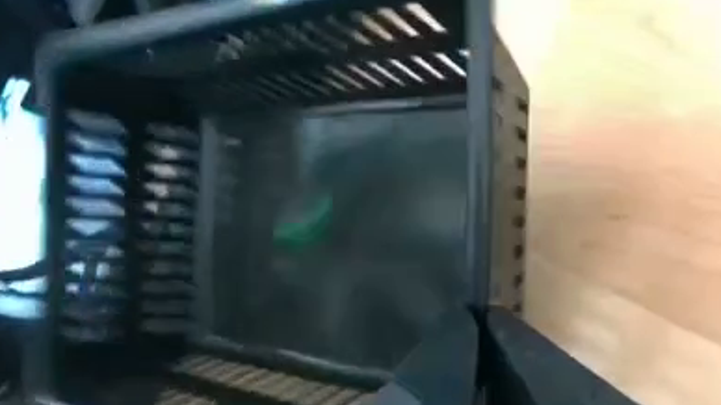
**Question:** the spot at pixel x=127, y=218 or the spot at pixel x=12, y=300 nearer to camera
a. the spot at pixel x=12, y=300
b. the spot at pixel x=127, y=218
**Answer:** b.

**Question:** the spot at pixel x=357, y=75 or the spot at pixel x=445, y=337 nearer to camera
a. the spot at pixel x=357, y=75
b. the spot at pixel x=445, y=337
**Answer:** b.

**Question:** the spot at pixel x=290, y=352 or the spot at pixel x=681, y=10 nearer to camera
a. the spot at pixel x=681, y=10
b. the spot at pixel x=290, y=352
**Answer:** a.

